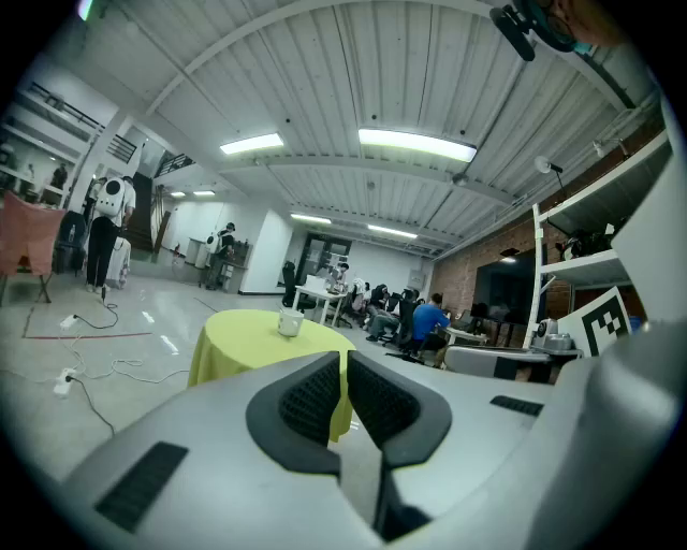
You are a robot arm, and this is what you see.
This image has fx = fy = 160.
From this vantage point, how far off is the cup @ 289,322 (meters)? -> 0.63
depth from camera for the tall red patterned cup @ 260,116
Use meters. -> tall red patterned cup not found
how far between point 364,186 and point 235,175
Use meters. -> 3.41
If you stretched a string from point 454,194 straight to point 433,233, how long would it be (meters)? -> 1.70
